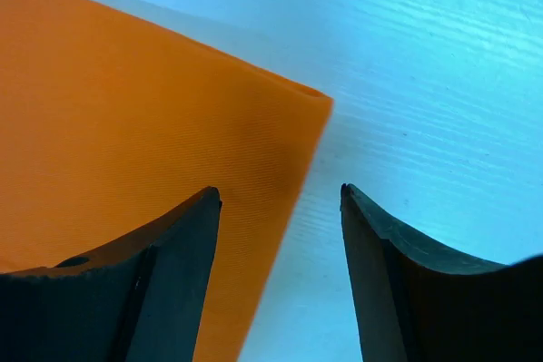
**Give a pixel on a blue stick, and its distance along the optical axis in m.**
I can't find the blue stick in this picture.

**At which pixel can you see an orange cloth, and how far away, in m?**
<137, 108>, 0.192 meters

